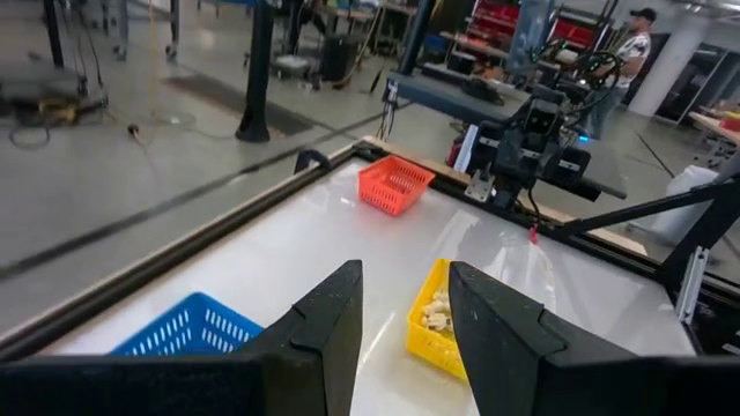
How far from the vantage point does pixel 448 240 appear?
698 mm

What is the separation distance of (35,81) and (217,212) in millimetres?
1849

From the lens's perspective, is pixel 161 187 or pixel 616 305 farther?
pixel 161 187

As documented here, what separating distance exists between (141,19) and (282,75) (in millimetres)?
1750

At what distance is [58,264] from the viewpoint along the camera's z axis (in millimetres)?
1472

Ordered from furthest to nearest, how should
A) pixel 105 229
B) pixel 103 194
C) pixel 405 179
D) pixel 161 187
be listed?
pixel 161 187
pixel 103 194
pixel 105 229
pixel 405 179

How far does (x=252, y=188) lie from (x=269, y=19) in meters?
1.204

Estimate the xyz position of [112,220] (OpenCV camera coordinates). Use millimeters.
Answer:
(-1247, 39, 1776)

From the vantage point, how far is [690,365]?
0.035 meters

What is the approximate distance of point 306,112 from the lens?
384.9 centimetres

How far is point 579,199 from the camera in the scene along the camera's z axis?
1180mm

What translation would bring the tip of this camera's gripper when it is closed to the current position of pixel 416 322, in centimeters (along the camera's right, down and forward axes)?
(4.5, 12.1, 36.3)

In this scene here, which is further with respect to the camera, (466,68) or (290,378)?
(466,68)

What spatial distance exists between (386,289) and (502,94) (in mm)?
1050

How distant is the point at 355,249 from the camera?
0.607 metres

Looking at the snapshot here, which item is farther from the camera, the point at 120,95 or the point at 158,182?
the point at 120,95

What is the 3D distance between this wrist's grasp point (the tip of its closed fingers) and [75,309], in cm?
42.7

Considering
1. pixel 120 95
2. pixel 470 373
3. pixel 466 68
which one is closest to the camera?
pixel 470 373

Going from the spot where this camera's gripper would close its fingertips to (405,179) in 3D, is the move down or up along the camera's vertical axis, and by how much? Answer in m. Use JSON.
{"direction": "up", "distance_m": 0.090}

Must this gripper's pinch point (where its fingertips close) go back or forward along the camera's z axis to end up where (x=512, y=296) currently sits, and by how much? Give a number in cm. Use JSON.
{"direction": "back", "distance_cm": 2.8}

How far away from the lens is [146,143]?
2501mm

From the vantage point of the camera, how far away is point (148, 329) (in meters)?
0.336

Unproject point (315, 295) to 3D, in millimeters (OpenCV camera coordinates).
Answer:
(-13, 18, 81)

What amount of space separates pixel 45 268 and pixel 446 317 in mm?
1664

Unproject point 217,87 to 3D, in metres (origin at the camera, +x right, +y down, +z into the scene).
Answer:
(-1.575, -1.265, 3.778)

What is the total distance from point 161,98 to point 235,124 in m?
0.695

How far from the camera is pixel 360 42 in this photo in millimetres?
5175
